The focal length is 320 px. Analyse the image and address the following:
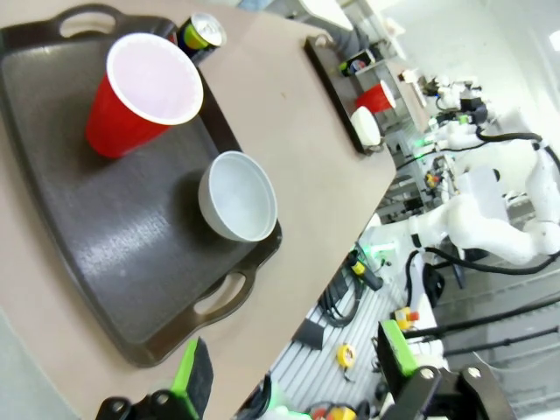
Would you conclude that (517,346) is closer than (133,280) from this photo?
No

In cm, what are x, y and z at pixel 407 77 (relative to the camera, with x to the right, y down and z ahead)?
(104.7, -112.8, 229.6)

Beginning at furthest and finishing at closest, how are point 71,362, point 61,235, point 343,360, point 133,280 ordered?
point 343,360, point 133,280, point 61,235, point 71,362

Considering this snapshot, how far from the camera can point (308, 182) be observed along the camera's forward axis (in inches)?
23.57

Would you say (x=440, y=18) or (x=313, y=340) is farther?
(x=440, y=18)

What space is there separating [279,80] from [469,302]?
3.101 m

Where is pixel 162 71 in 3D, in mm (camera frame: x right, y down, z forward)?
(-116, -141, 276)

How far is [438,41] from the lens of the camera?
10.408 feet

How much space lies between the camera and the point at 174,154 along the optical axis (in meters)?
0.367

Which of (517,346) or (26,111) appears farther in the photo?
(517,346)

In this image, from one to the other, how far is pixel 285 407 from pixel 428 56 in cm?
408.4

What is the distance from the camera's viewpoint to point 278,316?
0.435 m

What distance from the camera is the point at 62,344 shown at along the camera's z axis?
0.211 meters

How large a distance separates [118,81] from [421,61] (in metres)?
4.099

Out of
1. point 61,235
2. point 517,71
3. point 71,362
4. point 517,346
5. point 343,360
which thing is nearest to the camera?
point 71,362

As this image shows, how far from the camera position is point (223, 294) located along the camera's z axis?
0.366 meters

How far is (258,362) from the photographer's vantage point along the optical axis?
1.249 feet

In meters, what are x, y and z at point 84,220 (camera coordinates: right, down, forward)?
(-0.184, 0.005, 0.260)

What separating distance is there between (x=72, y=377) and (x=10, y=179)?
0.594ft

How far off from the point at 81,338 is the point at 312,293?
367 millimetres

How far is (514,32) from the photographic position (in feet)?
8.487

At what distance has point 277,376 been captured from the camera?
58.4cm

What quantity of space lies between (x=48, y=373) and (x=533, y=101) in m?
4.455
